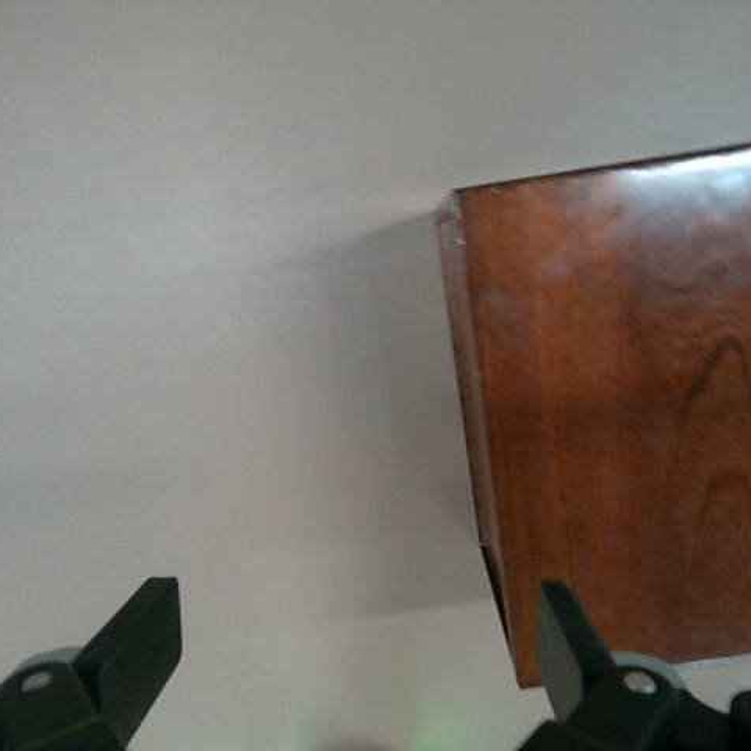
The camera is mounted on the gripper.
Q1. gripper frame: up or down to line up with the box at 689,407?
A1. You'd move up.

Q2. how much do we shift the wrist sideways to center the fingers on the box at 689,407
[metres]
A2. Maybe 0.196 m to the right.

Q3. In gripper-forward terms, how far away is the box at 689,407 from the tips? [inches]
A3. Approximately 8.7 in.

